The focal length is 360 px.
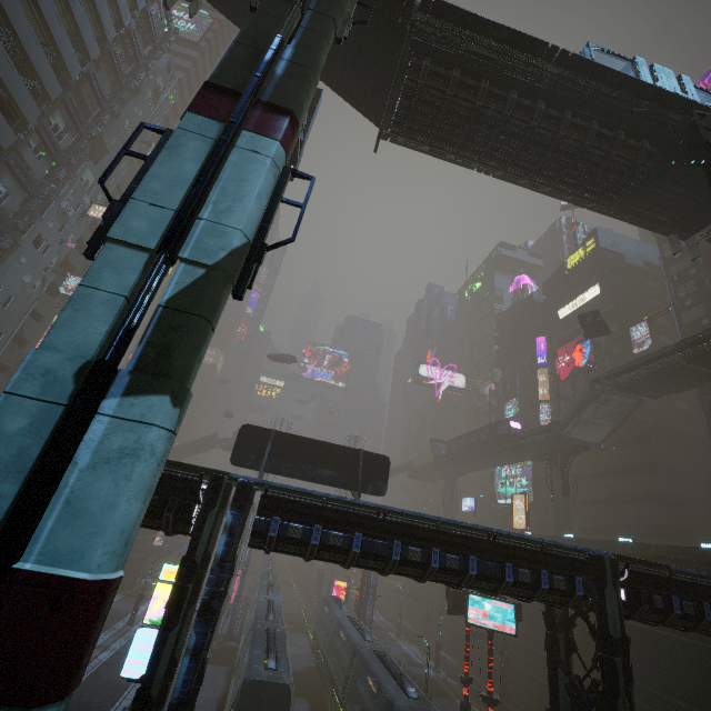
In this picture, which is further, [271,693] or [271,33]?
[271,693]

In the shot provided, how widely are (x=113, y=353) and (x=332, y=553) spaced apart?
942 cm

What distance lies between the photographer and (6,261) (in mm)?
30641

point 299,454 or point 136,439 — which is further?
point 299,454

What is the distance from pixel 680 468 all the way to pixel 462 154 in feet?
133

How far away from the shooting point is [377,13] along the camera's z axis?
579 inches

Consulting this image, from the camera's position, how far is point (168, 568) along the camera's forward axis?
12.4 meters

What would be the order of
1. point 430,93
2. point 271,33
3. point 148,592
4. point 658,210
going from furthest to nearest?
point 148,592
point 658,210
point 430,93
point 271,33

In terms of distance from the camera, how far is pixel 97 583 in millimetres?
4043

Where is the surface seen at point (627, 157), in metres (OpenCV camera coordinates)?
(12.17, -8.89, 15.93)

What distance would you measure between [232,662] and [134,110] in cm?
5720

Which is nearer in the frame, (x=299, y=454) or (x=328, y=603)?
(x=299, y=454)

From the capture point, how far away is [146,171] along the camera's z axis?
6770 mm

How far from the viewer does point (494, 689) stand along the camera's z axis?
34281 millimetres

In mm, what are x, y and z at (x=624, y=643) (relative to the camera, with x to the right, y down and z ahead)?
(9040, 9674, 11930)

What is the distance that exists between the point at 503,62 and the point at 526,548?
61.9 feet

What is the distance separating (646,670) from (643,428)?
75.9ft

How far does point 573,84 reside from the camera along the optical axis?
15.0 meters

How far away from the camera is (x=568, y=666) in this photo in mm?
13680

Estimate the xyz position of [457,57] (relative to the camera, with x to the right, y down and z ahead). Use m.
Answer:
(4.19, -12.28, 14.64)

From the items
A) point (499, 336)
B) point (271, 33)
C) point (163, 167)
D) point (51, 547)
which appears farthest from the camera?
point (499, 336)

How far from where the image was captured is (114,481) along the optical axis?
442cm

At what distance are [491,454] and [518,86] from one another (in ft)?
135
